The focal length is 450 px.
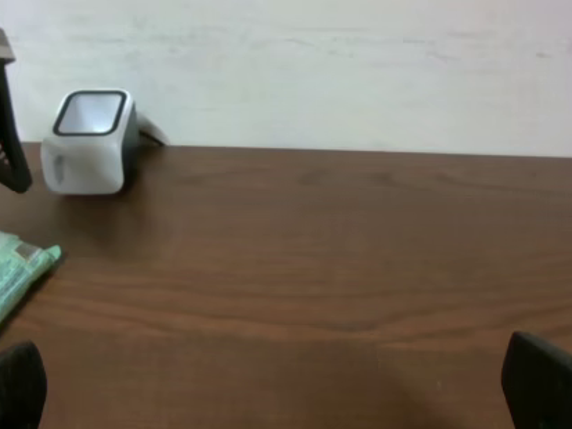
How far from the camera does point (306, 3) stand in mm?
518

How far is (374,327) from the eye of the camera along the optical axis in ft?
1.078

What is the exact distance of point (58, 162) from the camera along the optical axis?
1.533 ft

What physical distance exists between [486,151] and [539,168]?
65mm

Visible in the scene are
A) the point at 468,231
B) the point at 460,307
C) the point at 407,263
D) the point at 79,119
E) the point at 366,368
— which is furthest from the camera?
the point at 79,119

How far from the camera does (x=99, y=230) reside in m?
0.433

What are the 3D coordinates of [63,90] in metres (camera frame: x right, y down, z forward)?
(-0.295, -0.164, 0.580)

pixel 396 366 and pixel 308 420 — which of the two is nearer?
pixel 308 420

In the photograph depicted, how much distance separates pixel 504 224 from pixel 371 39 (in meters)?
0.260

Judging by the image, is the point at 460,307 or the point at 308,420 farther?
the point at 460,307

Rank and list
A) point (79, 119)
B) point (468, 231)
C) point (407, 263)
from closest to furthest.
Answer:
1. point (407, 263)
2. point (468, 231)
3. point (79, 119)

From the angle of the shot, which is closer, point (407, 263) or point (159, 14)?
point (407, 263)

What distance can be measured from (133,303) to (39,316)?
0.070 meters

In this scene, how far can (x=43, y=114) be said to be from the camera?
1.956ft

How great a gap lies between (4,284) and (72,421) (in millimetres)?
121

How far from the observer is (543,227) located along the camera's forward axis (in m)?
0.450

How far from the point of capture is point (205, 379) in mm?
287

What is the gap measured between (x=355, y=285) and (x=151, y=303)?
0.534 feet

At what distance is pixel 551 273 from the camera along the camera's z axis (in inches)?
15.23

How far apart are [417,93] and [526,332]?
13.23 inches

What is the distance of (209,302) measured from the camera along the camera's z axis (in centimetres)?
34.8

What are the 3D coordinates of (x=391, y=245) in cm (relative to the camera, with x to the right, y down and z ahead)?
(9.6, 2.9, 41.7)

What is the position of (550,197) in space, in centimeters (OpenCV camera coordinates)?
(29.0, -1.9, 50.4)
